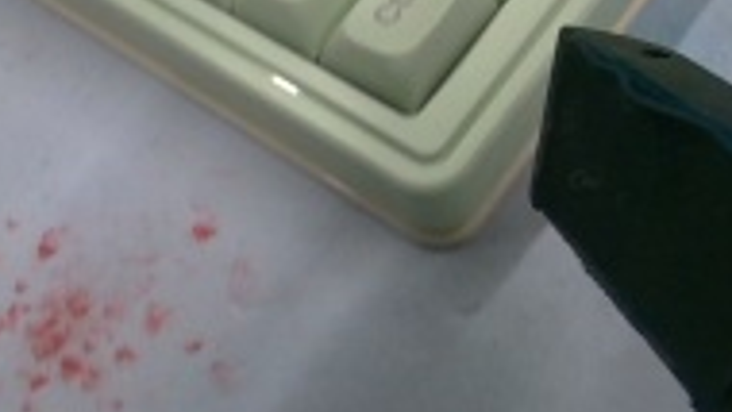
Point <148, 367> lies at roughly 14.2 cm from the camera.
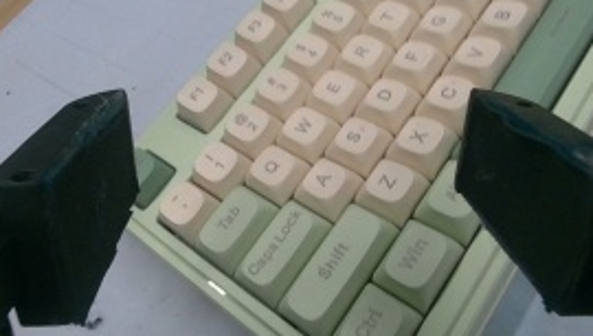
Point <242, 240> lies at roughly 15.6 cm from the camera.
